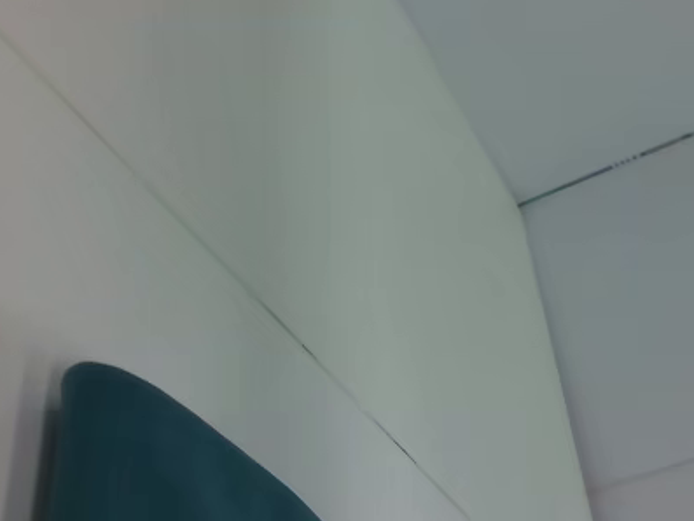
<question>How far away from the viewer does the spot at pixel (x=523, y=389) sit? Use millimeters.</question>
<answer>The distance from the camera to the spot at pixel (x=523, y=389) is 981 mm.</answer>
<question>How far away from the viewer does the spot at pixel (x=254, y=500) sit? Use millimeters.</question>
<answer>The distance from the camera to the spot at pixel (x=254, y=500) is 428 mm.</answer>
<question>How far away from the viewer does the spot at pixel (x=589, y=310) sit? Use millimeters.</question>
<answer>The distance from the camera to the spot at pixel (x=589, y=310) is 1200 mm.</answer>
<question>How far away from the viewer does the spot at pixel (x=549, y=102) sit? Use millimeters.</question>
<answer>The distance from the camera to the spot at pixel (x=549, y=102) is 1199 mm.</answer>
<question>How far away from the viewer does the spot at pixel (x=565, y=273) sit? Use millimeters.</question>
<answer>The distance from the camera to the spot at pixel (x=565, y=273) is 1242 mm.</answer>
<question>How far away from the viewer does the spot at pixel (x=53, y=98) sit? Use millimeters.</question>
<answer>The distance from the camera to the spot at pixel (x=53, y=98) is 404 mm.</answer>
